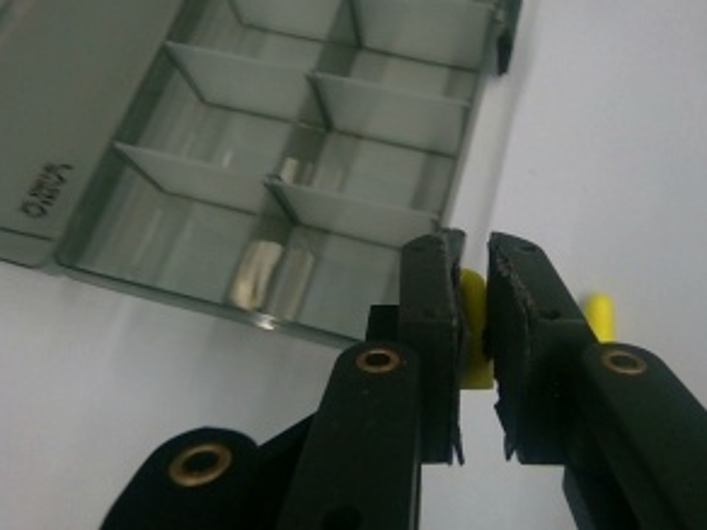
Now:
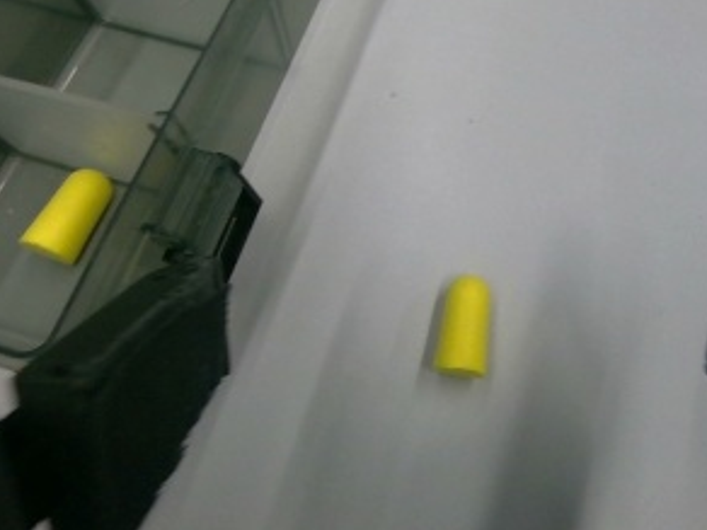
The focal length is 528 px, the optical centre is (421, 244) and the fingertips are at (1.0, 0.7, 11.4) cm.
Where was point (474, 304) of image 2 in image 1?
[606, 311]
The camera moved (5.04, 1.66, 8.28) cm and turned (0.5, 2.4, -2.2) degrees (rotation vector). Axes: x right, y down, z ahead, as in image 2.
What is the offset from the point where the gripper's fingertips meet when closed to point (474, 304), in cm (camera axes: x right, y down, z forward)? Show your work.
Same point in image 1: (606, 311)
Lens distortion: small
Corrected for the turn = (606, 311) rotated by (-0.5, -2.4, 2.2) degrees = (579, 321)
Disparity in x = 579 - 474 = 105 px
Pixels from centre = 579 - 421 = 158 px
Depth = (focal length * move right - pixels from centre * move ahead) / disparity = (528 * 5.04 - 158 * 8.28) / 105 = (2661.12 - 1308.24) / 105 = 1352.88 / 105 = 12.9 cm
Right of the camera = (x - centre x) * depth / focal length = (474 - 421) * 12.9 / 528 = 1.3 cm
Down from the camera = (y - centre y) * depth / focal length = (304 - 244) * 12.9 / 528 = 1.5 cm
From the fingertips = (right, down, depth) - fingertips = (1.3, 1.5, 12.9) - (1.0, 0.7, 11.4) = (0.3, 0.8, 1.5) cm
Between the fingers? maybe
